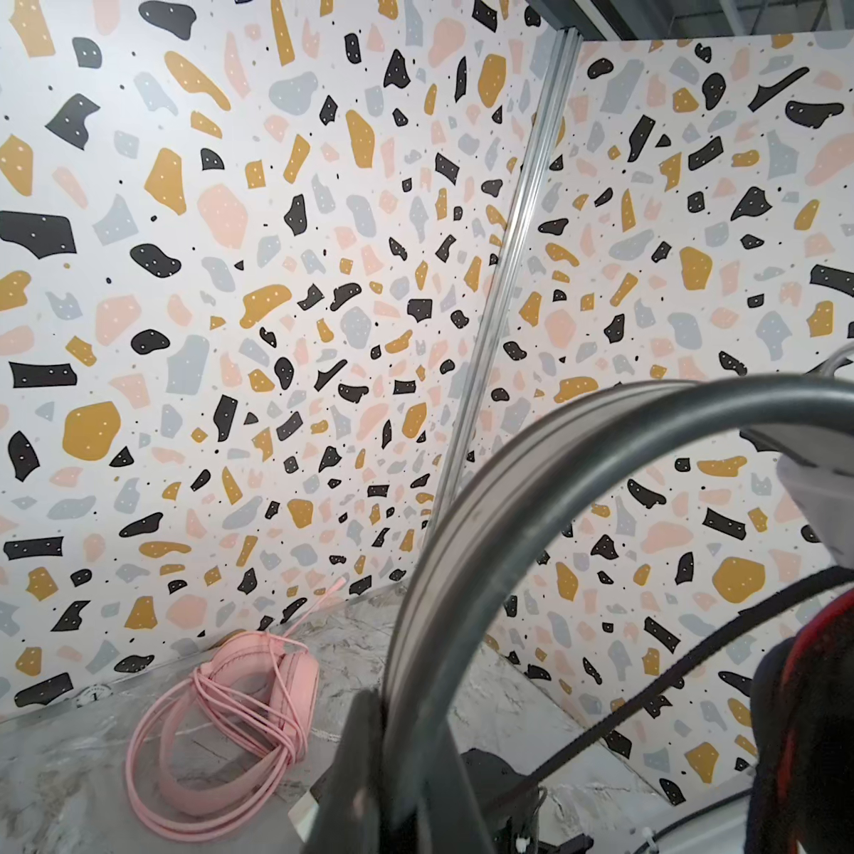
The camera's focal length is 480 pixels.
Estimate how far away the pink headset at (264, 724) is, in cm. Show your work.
Physical size ≈ 15.7 cm
Opposite edges: (209, 660), (296, 762)
Size in pixels = √((296 − 209)² + (762 − 660)²) = 134 px
Distance from the camera = focal length × physical size ÷ size in pixels = 480 × 15.7 ÷ 134 = 56.2 cm
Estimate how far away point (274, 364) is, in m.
0.644
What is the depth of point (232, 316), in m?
0.582
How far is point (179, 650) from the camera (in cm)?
71.1
